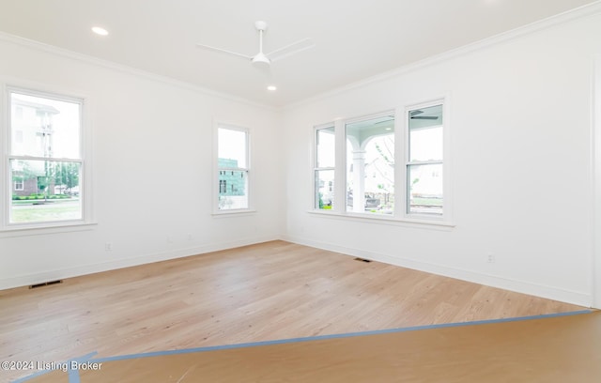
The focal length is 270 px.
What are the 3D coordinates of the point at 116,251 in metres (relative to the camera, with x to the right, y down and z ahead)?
(-2.77, 0.90, 4.08)

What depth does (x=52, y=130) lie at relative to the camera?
12.0ft

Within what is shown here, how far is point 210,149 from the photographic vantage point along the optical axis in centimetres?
514

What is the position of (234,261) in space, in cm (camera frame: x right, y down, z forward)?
(-110, 116, 449)

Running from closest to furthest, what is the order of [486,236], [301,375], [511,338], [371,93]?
[301,375] → [511,338] → [486,236] → [371,93]

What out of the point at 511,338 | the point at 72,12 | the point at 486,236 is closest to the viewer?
the point at 511,338

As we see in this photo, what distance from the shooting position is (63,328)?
7.85 ft

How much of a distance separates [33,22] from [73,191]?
2.07 meters

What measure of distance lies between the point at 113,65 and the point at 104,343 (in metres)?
3.77

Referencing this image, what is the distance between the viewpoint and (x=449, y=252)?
374cm

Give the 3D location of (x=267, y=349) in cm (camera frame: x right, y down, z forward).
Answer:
(-26, 122, 207)

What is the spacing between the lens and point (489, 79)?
11.2 ft

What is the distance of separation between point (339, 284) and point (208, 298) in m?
1.59

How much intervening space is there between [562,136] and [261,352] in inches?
147

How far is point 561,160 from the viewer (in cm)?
294

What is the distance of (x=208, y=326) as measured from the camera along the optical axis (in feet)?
7.97

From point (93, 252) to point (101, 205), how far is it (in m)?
0.69

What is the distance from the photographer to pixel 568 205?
2.90 m

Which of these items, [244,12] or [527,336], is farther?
[244,12]

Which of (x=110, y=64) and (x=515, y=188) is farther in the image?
(x=110, y=64)

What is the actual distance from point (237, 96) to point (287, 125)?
1292 mm

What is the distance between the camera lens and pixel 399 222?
168 inches
